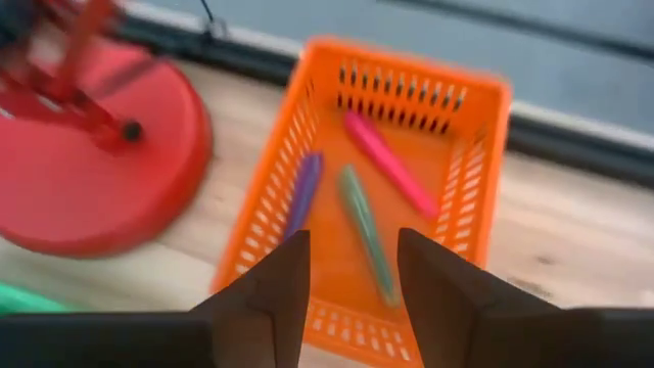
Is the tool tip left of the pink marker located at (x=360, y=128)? Yes
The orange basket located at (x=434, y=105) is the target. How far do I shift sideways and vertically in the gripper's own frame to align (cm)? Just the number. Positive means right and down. (+5.8, -3.1)
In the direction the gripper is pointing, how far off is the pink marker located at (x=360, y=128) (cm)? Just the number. 12.5
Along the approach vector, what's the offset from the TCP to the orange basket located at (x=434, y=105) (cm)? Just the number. 11.3
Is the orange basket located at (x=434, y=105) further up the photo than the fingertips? Yes
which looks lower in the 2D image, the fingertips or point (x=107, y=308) Point (x=107, y=308)
